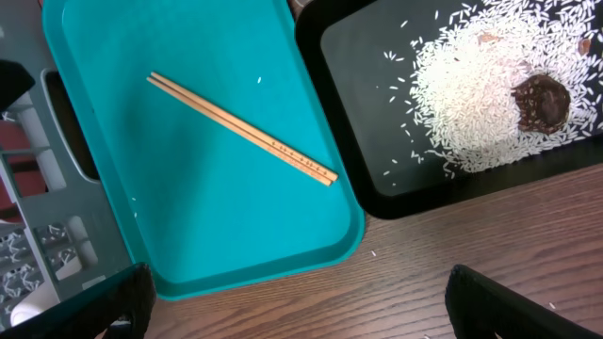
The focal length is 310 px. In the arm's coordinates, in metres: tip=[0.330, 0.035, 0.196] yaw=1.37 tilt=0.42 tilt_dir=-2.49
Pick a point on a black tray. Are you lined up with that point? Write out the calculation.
Black tray: at (350, 42)
Where the gripper would land: (369, 174)
Error right in the image ≈ -0.020 m
Error up in the image ≈ 0.117 m
Image right, in the arm's axes = (cos(yaw), sin(yaw)) = (cos(1.37), sin(1.37)) = (0.199, 0.980)
Image up, in the arm's axes = (-sin(yaw), cos(yaw)) = (-0.980, 0.199)
Move = error right × image right + error up × image up = -0.020 × (0.199, 0.980) + 0.117 × (-0.980, 0.199) = (-0.119, 0.004) m
Target = tip + move = (0.330, 0.035) + (-0.119, 0.004) = (0.211, 0.039) m
Length of the move = √((-0.119)² + 0.004²) = 0.119 m
Lined up (within 0.02 m)? 0.119 ≥ 0.02, so no
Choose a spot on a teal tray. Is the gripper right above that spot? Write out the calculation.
Teal tray: at (239, 224)
Where the gripper would land: (369, 174)
Error right in the image ≈ -0.139 m
Error up in the image ≈ -0.065 m
Image right, in the arm's axes = (cos(yaw), sin(yaw)) = (cos(1.37), sin(1.37)) = (0.199, 0.980)
Image up, in the arm's axes = (-sin(yaw), cos(yaw)) = (-0.980, 0.199)
Move = error right × image right + error up × image up = -0.139 × (0.199, 0.980) + (-0.065) × (-0.980, 0.199) = (0.036, -0.149) m
Target = tip + move = (0.330, 0.035) + (0.036, -0.149) = (0.366, -0.114) m
Length of the move = √(0.036² + (-0.149)²) = 0.153 m
Lined up (within 0.02 m)? 0.153 ≥ 0.02, so no
